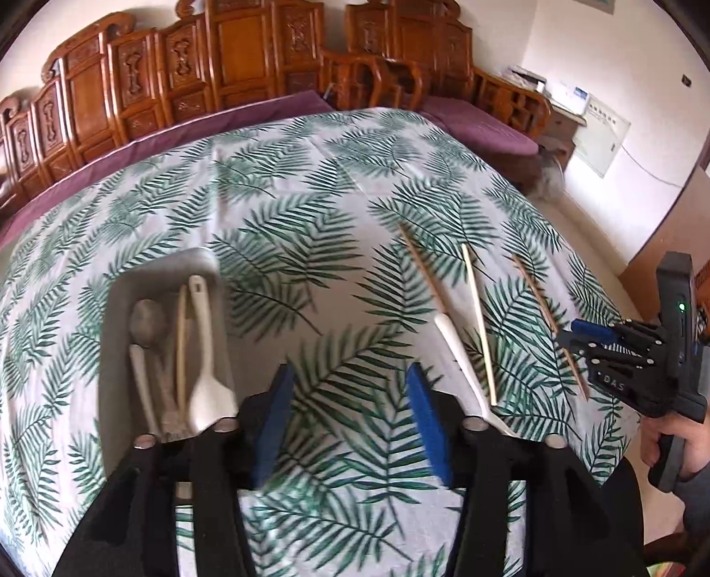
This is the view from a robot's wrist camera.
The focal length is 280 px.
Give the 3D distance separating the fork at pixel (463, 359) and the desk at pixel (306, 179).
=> 0.317 m
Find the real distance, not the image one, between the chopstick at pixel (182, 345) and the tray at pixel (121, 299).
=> 0.082 m
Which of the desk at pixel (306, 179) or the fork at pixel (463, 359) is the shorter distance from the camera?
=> the fork
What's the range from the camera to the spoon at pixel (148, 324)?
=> 0.222 m
